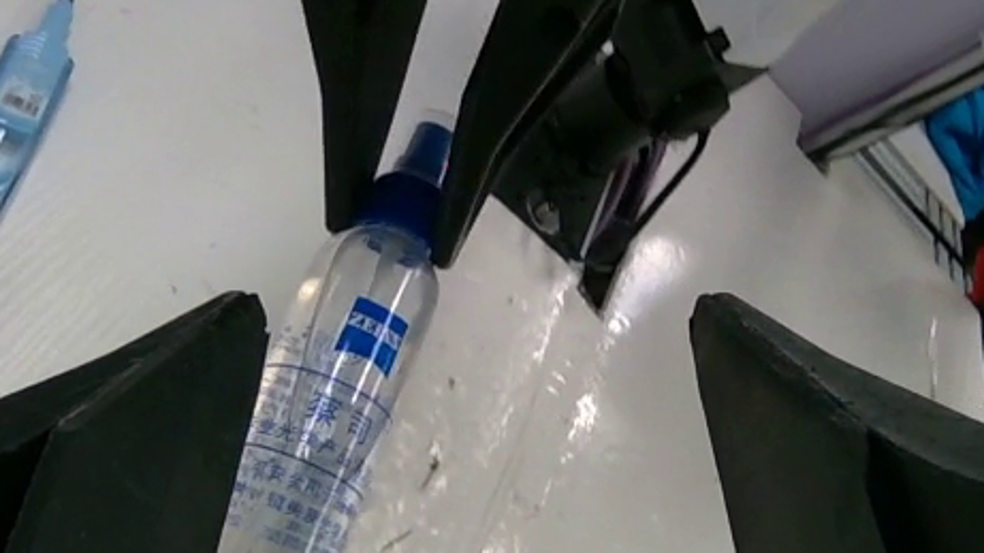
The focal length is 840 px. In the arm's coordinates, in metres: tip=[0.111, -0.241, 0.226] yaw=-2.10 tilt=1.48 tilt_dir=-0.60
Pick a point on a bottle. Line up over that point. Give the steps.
Bottle: pixel (319, 430)
Spot straight below the gripper: (372, 367)
Error right in the picture ≈ -0.008 m
Error up in the picture ≈ -0.014 m
Picture right, in the arm's axes = (cos(yaw), sin(yaw)) = (cos(-2.10), sin(-2.10)) = (-0.505, -0.863)
Picture up, in the arm's axes = (-sin(yaw), cos(yaw)) = (0.863, -0.505)
Move = error right × picture right + error up × picture up = -0.008 × (-0.505, -0.863) + (-0.014) × (0.863, -0.505) = (-0.008, 0.014) m
Target = tip + move = (0.111, -0.241) + (-0.008, 0.014) = (0.103, -0.227) m
Length of the move = √((-0.008)² + 0.014²) = 0.016 m
Lined up already (within 0.02 m)? 0.016 < 0.02, so yes
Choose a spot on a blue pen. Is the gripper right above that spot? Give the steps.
Blue pen: pixel (5, 107)
Spot straight below the gripper: (372, 367)
Error right in the picture ≈ -0.077 m
Error up in the picture ≈ 0.145 m
Picture right, in the arm's axes = (cos(yaw), sin(yaw)) = (cos(-2.10), sin(-2.10)) = (-0.505, -0.863)
Picture up, in the arm's axes = (-sin(yaw), cos(yaw)) = (0.863, -0.505)
Move = error right × picture right + error up × picture up = -0.077 × (-0.505, -0.863) + 0.145 × (0.863, -0.505) = (0.164, -0.007) m
Target = tip + move = (0.111, -0.241) + (0.164, -0.007) = (0.275, -0.248) m
Length of the move = √(0.164² + (-0.007)²) = 0.164 m
Lined up (within 0.02 m)? 0.164 ≥ 0.02, so no
